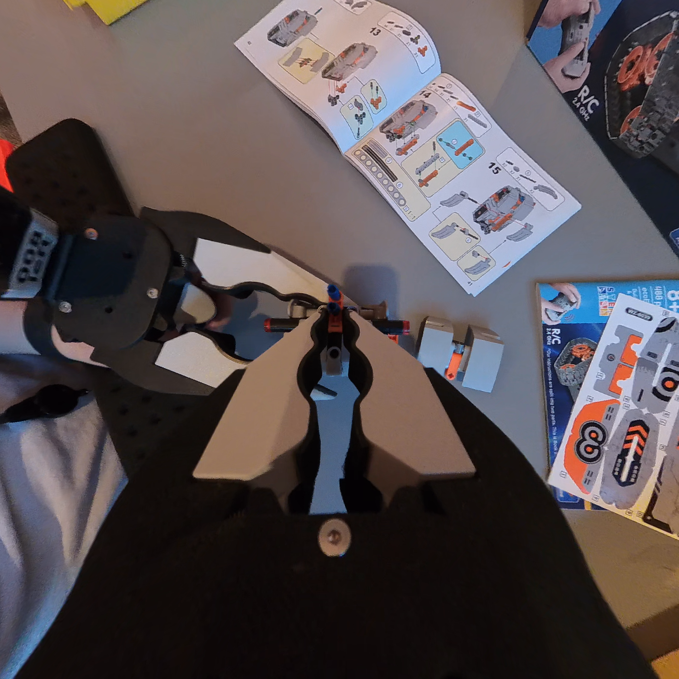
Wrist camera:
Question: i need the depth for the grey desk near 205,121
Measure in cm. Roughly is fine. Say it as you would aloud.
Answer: thirty centimetres

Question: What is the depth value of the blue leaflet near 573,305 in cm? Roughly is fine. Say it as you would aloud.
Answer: twenty-four centimetres

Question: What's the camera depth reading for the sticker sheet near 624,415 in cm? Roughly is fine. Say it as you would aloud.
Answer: twenty-three centimetres

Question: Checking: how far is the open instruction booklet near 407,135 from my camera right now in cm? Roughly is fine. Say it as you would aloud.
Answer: twenty-seven centimetres

